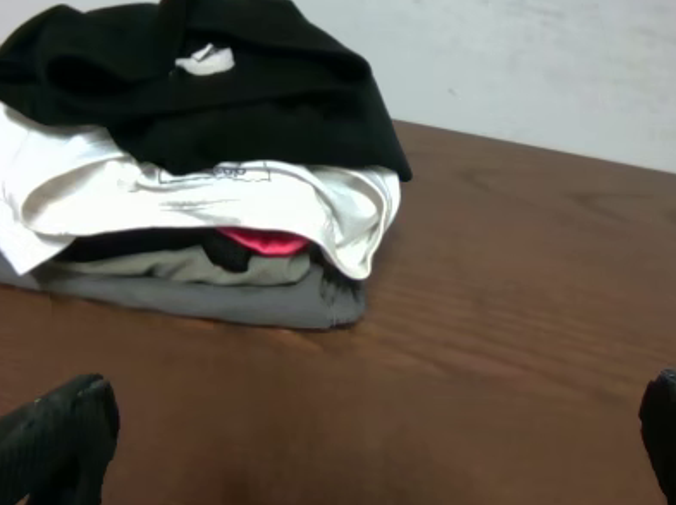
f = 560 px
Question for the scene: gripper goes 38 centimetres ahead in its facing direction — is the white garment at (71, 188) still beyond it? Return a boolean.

False

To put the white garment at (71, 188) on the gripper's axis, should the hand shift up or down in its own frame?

Down

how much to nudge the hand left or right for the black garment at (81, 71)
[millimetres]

Left 141 millimetres

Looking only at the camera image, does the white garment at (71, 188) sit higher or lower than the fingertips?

Higher

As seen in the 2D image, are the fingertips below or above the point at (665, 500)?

Above

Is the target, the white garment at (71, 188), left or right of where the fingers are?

Left

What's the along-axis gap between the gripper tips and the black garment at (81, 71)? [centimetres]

19.1 centimetres

